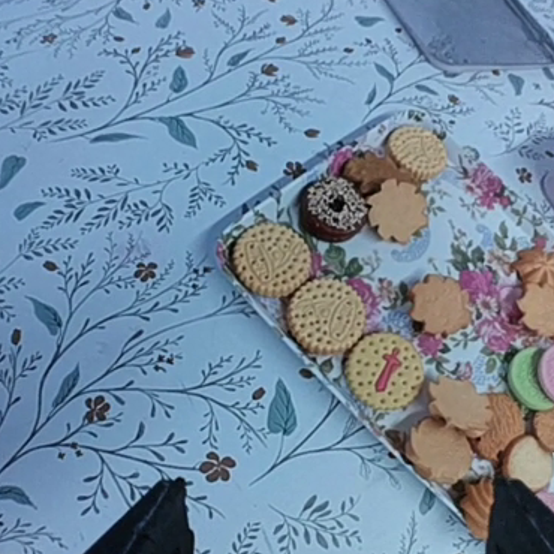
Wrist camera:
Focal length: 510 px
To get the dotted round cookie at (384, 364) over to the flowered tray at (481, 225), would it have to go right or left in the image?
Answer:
right
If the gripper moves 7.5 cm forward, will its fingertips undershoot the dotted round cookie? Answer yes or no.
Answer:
yes
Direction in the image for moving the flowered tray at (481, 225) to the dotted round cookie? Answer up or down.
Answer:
down
